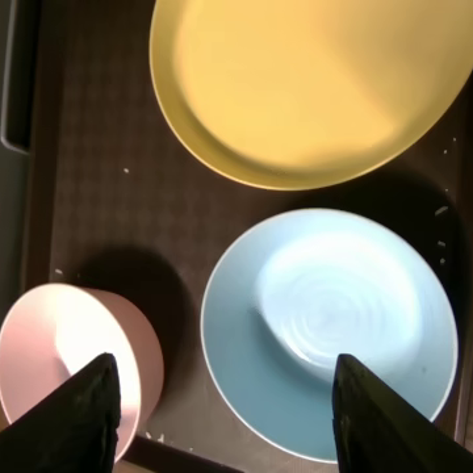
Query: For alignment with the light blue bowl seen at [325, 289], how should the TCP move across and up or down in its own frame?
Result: Right by 5.8 centimetres / down by 5.7 centimetres.
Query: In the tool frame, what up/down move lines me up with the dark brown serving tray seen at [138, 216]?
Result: Down by 3.9 centimetres.
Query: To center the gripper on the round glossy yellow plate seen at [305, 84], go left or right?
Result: Right.
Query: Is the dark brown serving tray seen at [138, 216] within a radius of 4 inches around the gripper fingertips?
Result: Nope.
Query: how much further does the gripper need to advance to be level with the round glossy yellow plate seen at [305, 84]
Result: ~18.8 centimetres.
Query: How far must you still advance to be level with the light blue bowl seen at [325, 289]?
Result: ~13.5 centimetres.
